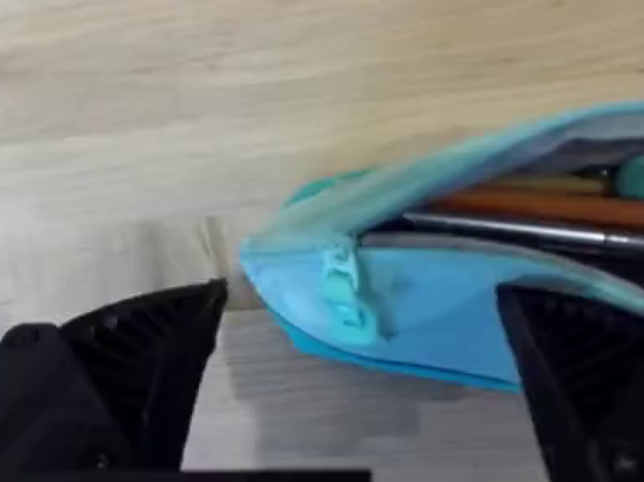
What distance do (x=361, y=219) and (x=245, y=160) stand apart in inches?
5.02

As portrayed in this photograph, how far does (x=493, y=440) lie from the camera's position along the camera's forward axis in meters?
0.270

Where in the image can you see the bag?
(553, 269)

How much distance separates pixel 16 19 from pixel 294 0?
145 mm

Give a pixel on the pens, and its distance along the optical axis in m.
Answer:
(570, 209), 0.235 m

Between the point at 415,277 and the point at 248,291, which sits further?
the point at 248,291

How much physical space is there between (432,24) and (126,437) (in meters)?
0.219

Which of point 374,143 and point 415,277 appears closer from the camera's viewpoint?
point 415,277

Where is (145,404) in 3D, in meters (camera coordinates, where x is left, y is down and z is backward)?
(0.046, 0.043, -0.164)

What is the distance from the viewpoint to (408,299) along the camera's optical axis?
0.186 metres

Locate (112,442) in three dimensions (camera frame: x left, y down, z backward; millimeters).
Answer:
(46, 45, -140)

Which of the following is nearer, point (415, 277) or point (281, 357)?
point (415, 277)

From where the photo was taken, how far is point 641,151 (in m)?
0.229

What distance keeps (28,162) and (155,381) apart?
0.647ft

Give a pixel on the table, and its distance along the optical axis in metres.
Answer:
(60, 131), 0.317 metres

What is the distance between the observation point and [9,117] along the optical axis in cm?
32.3

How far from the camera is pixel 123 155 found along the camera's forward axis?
31.0 cm

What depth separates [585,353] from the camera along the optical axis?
0.118 metres

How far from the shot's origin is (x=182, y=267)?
302 millimetres

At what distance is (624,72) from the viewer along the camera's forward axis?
0.264m
